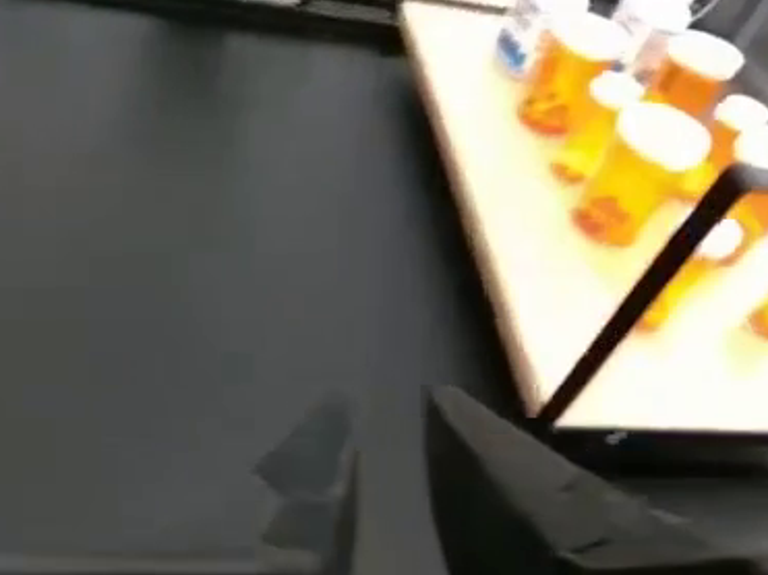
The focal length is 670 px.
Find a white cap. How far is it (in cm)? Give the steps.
Position in the image: (663, 135)
Edge pixels: (624, 110), (704, 158)
Size in the image = √((704 - 624)² + (158 - 110)²) = 93 px
Actual size ≈ 4.7 cm
Distance = focal length × actual size / size in the image = 670 × 4.7 / 93 = 33.9 cm
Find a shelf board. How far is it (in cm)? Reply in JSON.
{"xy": [696, 377], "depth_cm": 32.0}
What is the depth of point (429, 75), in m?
0.467
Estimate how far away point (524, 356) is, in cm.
31.4
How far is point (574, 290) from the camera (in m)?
0.347
